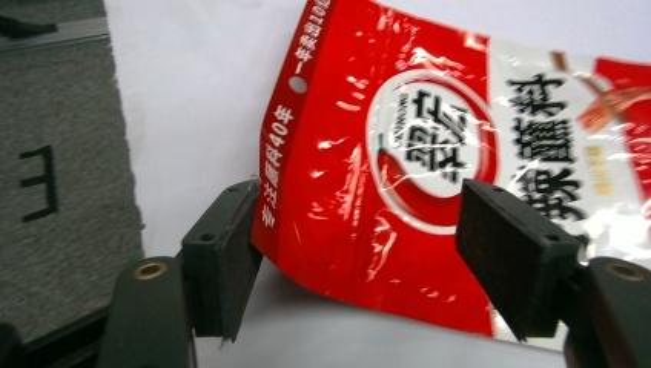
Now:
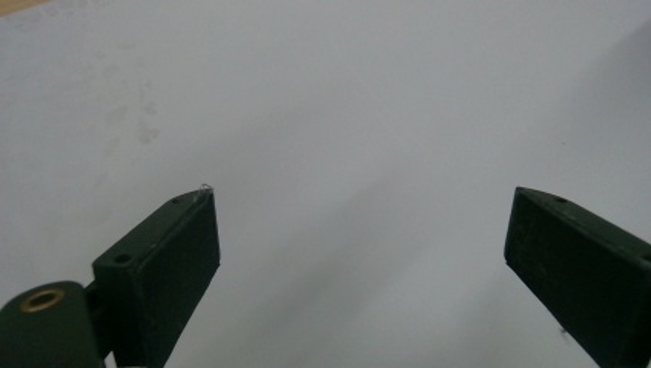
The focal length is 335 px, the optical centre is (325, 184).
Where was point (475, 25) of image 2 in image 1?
out of view
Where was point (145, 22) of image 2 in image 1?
out of view
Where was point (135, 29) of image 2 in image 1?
out of view
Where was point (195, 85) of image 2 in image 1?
out of view
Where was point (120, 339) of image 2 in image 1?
on the gripper
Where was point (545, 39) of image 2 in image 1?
out of view
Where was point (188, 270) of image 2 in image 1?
on the gripper
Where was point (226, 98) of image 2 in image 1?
out of view
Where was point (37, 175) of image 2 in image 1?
out of view
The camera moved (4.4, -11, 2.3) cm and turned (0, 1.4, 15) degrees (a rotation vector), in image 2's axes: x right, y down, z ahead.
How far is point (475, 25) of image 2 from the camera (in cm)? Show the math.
In image 1: out of view, so can't triangulate
Estimated depth ~ 25.2 cm
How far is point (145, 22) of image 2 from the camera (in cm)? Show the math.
In image 1: out of view, so can't triangulate
Estimated depth ~ 25.8 cm
